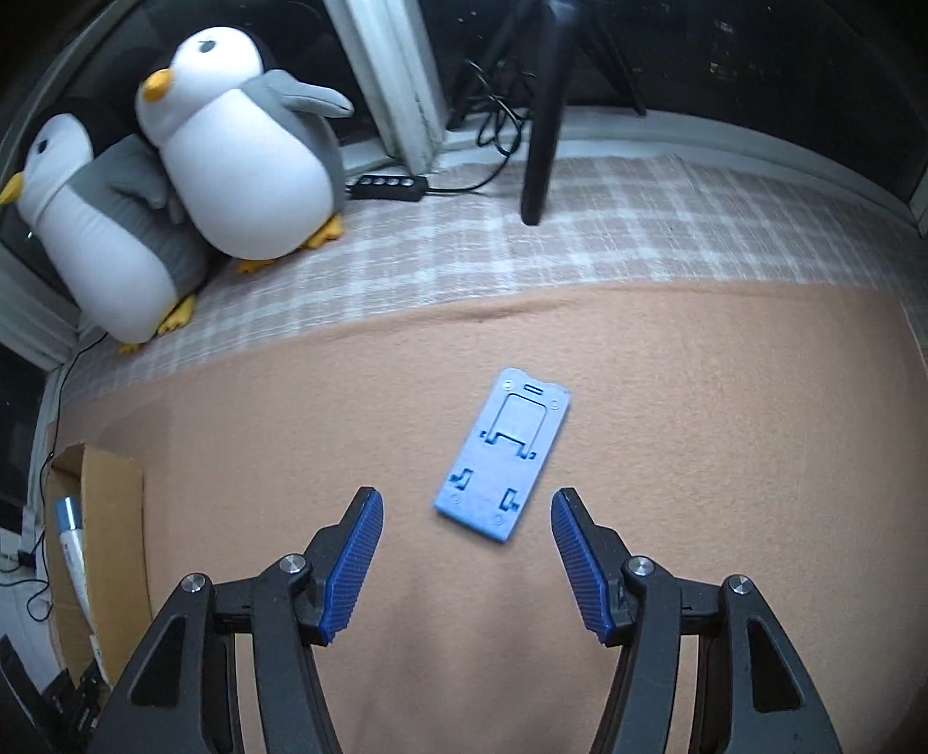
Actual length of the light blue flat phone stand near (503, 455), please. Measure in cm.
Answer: ~8 cm.
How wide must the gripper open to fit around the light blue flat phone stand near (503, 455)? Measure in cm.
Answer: ~4 cm.
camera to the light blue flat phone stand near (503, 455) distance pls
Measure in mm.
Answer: ~161 mm.
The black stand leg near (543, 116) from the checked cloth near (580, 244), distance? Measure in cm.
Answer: ~9 cm.
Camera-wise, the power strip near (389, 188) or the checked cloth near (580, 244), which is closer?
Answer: The checked cloth.
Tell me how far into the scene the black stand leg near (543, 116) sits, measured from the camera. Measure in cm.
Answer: ~16 cm.
